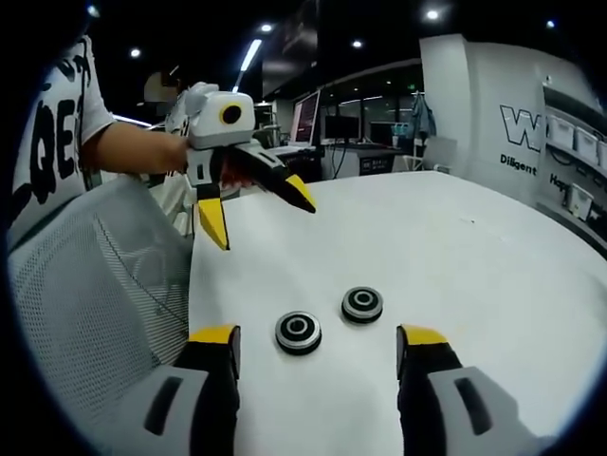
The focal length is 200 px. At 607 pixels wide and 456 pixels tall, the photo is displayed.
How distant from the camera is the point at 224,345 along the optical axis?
0.080m

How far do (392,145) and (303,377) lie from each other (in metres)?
2.839

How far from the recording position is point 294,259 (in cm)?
30.0

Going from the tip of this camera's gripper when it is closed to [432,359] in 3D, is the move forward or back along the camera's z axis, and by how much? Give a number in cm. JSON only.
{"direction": "back", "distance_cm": 6.4}

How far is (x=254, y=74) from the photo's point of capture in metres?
3.100

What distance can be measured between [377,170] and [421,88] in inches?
81.70

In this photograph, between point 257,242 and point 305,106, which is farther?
point 305,106

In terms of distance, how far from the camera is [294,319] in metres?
0.177

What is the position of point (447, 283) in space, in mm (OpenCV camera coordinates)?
(186, 69, 224)

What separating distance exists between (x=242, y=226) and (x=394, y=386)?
1.280 ft

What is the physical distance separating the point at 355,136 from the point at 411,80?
1.718 meters

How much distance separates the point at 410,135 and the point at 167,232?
271.7 centimetres

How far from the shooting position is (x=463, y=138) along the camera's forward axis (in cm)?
172.9

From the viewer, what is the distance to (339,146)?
2.295 m

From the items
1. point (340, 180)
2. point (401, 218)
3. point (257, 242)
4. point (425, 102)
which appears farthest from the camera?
point (425, 102)

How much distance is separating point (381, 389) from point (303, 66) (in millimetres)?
826

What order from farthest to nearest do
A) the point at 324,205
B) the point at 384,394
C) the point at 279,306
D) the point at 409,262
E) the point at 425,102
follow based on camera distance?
the point at 425,102 → the point at 324,205 → the point at 409,262 → the point at 279,306 → the point at 384,394

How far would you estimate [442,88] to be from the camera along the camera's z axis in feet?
5.458

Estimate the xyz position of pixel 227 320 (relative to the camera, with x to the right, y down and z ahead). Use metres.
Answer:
(-0.095, 0.099, 0.197)

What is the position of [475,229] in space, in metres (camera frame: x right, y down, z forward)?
(0.380, -0.008, 0.352)

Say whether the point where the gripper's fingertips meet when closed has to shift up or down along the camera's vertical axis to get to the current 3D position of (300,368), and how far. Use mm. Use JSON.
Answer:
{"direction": "down", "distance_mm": 57}

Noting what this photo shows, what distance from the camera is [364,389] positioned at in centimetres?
12.4

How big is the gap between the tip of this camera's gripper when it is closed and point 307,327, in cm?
5.1

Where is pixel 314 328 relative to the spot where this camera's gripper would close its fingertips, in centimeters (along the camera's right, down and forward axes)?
(-0.2, 2.6, 4.5)

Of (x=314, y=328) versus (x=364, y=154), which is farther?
(x=364, y=154)

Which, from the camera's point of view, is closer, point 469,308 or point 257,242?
point 469,308

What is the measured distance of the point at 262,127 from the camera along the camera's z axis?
3.838m
